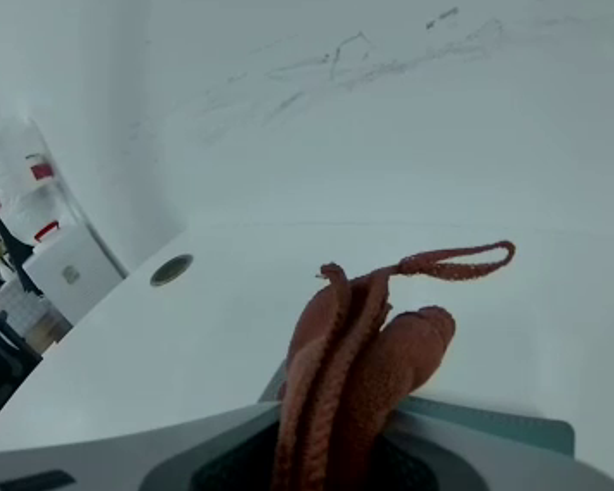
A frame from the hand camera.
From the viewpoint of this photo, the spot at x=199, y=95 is 293 millimetres away.
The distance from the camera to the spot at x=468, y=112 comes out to 174 millimetres.
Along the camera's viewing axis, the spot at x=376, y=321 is 83 millimetres out.
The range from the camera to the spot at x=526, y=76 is 136 millimetres.
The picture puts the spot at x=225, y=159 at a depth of 332 millimetres.
